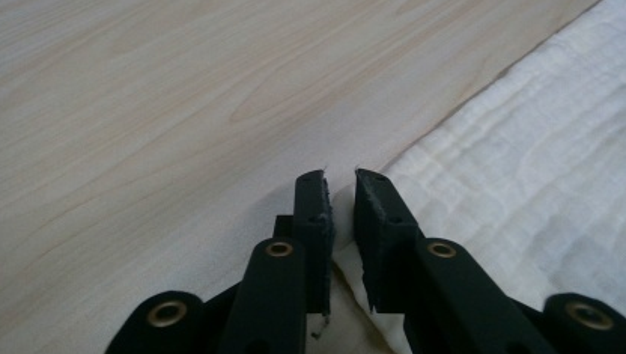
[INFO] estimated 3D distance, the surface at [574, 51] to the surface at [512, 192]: 8.6 centimetres
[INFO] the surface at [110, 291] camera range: 10.4 centimetres
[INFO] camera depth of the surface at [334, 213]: 9.7 centimetres
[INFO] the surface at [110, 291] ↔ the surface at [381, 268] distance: 8.7 centimetres
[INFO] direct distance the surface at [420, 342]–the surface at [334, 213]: 4.1 centimetres
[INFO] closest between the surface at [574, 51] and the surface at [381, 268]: the surface at [381, 268]
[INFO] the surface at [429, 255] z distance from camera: 6.8 centimetres
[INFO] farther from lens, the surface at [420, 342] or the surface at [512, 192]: the surface at [512, 192]
